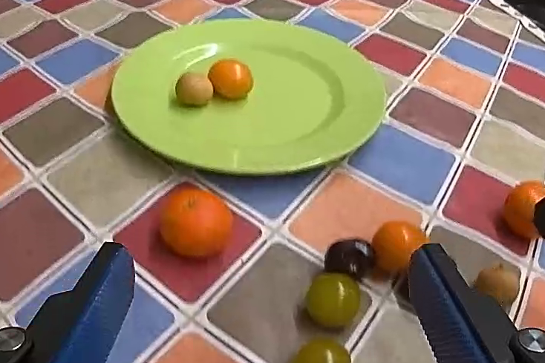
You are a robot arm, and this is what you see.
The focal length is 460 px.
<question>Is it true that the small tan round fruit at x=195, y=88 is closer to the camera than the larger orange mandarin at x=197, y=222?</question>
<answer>no</answer>
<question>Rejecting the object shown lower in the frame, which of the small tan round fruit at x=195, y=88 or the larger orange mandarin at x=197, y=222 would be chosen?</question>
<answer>the small tan round fruit</answer>
